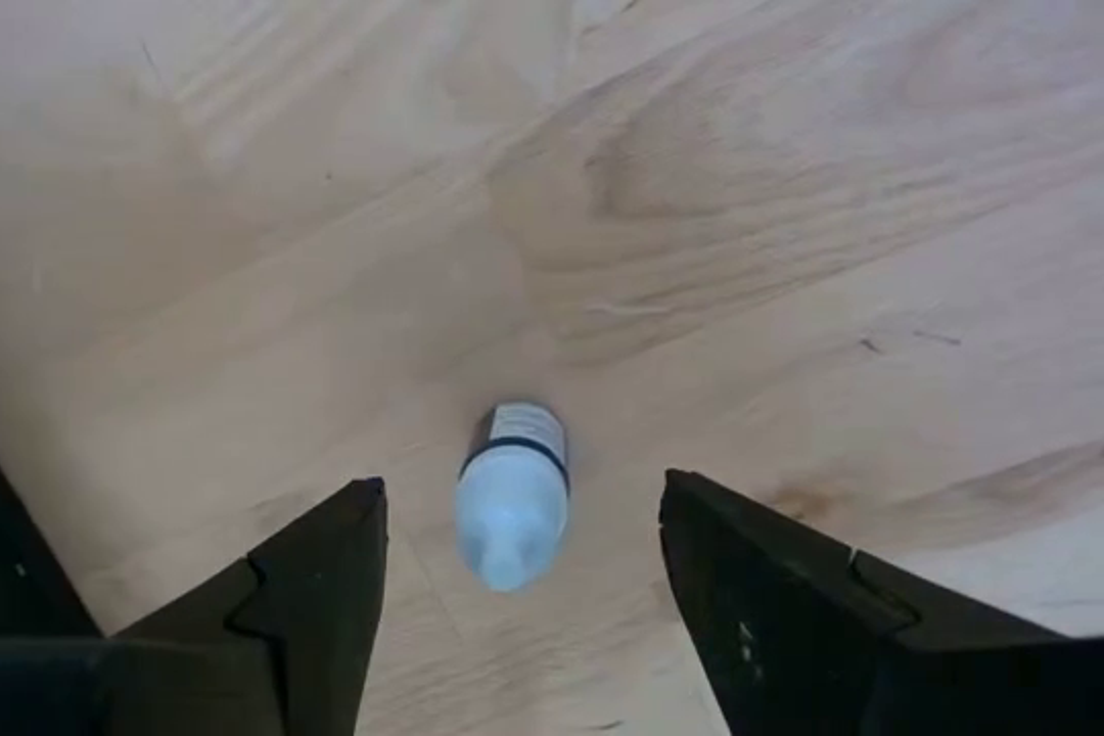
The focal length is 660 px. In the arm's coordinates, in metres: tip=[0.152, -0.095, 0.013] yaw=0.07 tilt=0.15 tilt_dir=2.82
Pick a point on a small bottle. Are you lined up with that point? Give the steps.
Small bottle: at (514, 489)
Where the gripper would land: (518, 489)
Gap right in the picture ≈ -0.001 m
Gap up in the picture ≈ 0.005 m
Picture right, in the arm's axes = (cos(yaw), sin(yaw)) = (cos(0.07), sin(0.07)) = (0.998, 0.070)
Picture up, in the arm's axes = (-sin(yaw), cos(yaw)) = (-0.070, 0.998)
Move = gap right * picture right + gap up * picture up = -0.001 * (0.998, 0.070) + 0.005 * (-0.070, 0.998) = (-0.001, 0.005) m
Target = tip + move = (0.152, -0.095) + (-0.001, 0.005) = (0.151, -0.090) m
Distance to move = sqrt((-0.001)^2 + 0.005^2) = 0.005 m
Lined up (within 0.02 m)? 0.005 < 0.02, so yes
